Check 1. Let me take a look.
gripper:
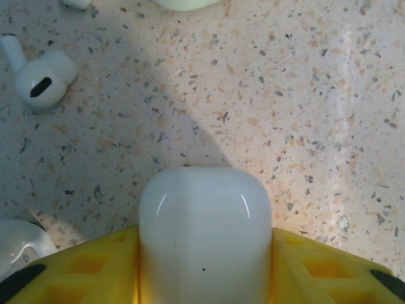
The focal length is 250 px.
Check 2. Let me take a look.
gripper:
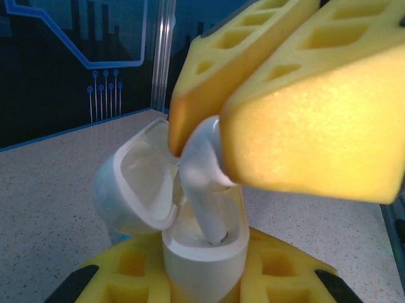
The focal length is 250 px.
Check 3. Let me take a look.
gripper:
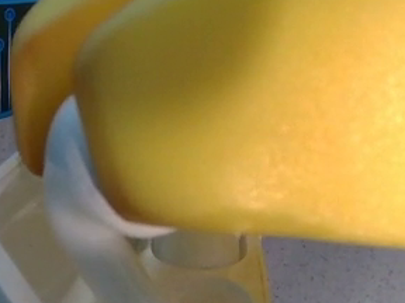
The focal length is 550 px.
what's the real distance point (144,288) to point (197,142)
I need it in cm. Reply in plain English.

About 2.2 cm apart.

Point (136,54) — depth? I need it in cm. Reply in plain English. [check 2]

I'd estimate 76.3 cm.

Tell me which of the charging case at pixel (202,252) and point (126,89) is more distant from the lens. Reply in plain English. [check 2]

point (126,89)

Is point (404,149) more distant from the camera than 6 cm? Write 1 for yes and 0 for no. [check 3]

0

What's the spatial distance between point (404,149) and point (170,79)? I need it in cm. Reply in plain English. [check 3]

Approximately 1.8 cm.

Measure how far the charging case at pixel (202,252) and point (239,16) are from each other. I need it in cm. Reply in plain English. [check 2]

Roughly 6.9 cm.

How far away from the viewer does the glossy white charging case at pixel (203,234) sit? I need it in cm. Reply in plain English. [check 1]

It's 7.2 cm away.

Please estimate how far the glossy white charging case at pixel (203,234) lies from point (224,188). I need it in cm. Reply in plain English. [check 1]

They're about 1.5 cm apart.

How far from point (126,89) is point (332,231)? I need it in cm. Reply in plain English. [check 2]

I'd say 67.7 cm.

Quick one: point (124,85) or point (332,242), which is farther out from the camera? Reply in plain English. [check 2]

point (124,85)

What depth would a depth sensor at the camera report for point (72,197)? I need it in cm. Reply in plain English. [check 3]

4.7 cm or so.

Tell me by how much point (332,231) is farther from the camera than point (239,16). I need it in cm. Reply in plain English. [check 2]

My estimate is 34.9 cm.

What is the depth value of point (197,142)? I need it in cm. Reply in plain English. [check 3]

4.1 cm or so.

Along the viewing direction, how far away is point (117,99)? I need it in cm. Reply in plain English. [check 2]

Roughly 76.0 cm from the viewpoint.

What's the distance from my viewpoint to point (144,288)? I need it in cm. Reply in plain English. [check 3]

It's about 5.6 cm away.

